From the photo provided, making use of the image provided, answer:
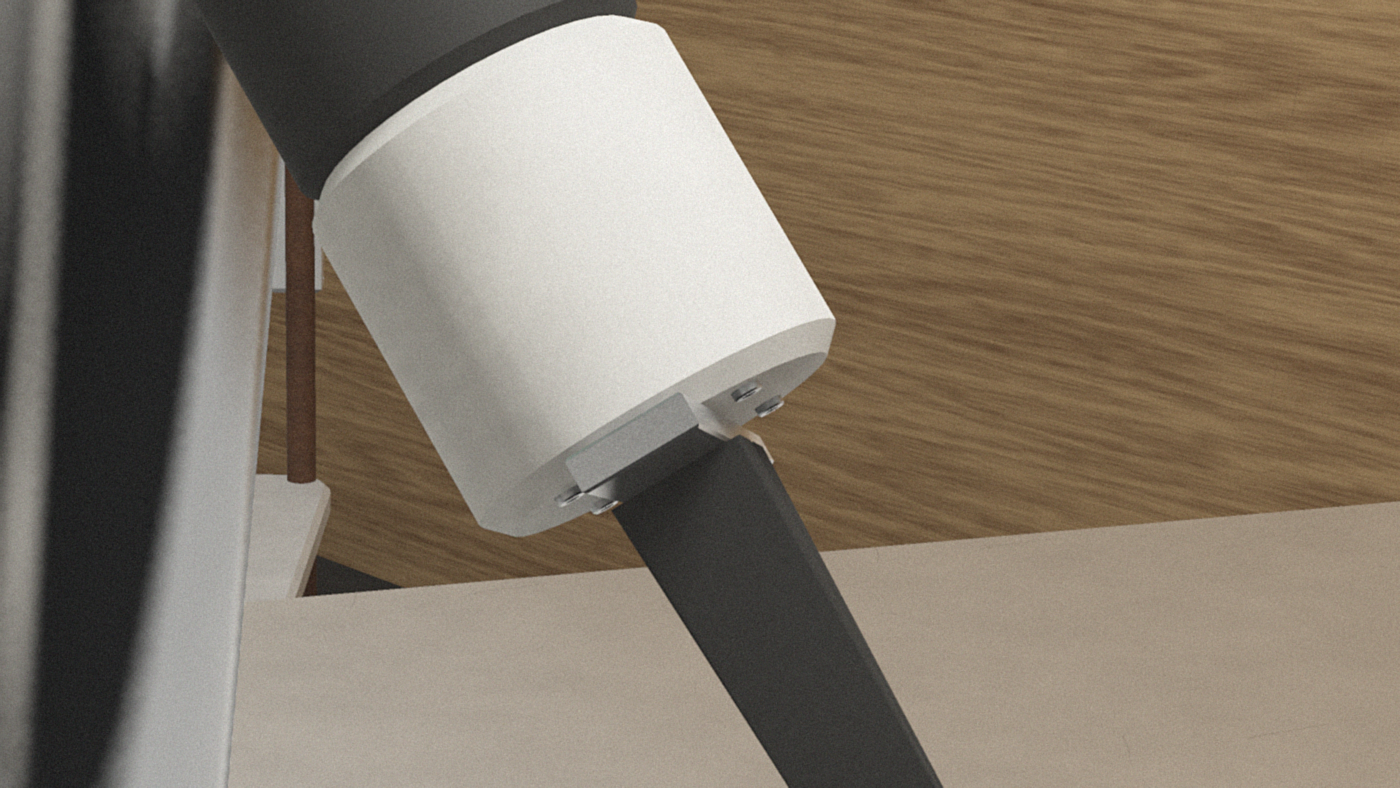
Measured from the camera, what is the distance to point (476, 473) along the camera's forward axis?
18.60 inches

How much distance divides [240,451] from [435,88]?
0.21m

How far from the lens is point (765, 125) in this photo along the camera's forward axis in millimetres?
3448

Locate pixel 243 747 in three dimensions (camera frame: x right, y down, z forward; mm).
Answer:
(-200, 155, 1334)

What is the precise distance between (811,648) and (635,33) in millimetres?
100

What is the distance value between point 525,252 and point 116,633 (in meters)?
0.22

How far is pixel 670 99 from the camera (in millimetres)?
476

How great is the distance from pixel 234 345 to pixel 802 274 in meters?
0.20

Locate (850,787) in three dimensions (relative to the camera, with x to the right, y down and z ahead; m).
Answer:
(0.023, 0.061, 0.473)

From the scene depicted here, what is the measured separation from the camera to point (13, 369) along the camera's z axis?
619 mm

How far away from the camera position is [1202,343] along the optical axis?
3079mm

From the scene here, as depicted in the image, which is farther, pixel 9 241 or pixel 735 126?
pixel 735 126

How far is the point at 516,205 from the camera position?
0.46 m

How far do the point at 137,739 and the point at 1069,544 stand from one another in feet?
3.40

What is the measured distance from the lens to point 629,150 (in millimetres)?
466

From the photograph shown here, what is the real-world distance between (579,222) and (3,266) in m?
0.19

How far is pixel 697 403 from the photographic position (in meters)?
0.45

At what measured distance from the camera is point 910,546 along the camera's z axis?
1636 mm

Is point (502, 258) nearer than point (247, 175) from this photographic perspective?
Yes

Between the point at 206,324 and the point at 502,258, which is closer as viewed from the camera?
the point at 502,258

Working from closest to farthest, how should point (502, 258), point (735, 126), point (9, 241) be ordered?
point (502, 258)
point (9, 241)
point (735, 126)

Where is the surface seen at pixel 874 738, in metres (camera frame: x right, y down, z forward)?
(0.027, 0.053, 0.472)

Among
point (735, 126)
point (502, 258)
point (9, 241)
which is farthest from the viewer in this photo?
point (735, 126)
